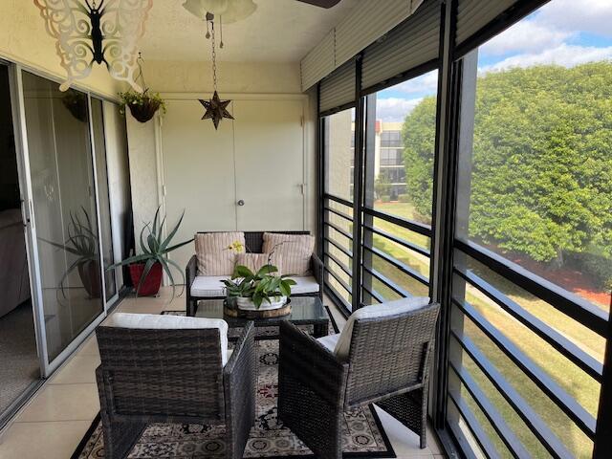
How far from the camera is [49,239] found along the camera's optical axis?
291 centimetres

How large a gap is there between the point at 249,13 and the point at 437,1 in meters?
0.91

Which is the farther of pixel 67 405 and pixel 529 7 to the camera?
pixel 67 405

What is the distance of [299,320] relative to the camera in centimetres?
265

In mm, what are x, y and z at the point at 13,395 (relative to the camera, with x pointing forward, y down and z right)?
(2590, 957, -1684)

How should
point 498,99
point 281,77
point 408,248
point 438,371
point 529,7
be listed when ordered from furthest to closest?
point 281,77 → point 408,248 → point 438,371 → point 498,99 → point 529,7

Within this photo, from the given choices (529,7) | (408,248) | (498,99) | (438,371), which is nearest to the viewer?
(529,7)

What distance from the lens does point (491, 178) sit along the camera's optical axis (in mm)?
1864

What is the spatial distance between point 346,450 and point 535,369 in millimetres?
1012

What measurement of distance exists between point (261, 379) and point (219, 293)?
85 cm

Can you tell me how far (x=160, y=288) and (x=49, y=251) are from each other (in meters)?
1.98

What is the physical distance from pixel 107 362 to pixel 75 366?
5.14ft

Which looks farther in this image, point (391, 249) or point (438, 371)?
point (391, 249)

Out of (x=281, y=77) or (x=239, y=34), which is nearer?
(x=239, y=34)

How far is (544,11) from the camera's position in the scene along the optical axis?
4.67 feet

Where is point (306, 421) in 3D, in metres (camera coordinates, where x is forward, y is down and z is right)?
(1.99, 0.85, 0.00)

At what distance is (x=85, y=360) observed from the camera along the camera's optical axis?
122 inches

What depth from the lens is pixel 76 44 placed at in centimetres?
179

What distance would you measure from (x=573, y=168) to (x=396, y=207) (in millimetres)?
1894

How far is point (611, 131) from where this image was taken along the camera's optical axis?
1.15 m

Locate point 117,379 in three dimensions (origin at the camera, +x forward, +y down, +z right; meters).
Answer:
(1.74, 0.58, -0.73)

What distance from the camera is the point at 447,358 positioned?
221 cm

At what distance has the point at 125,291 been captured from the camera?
4680 mm
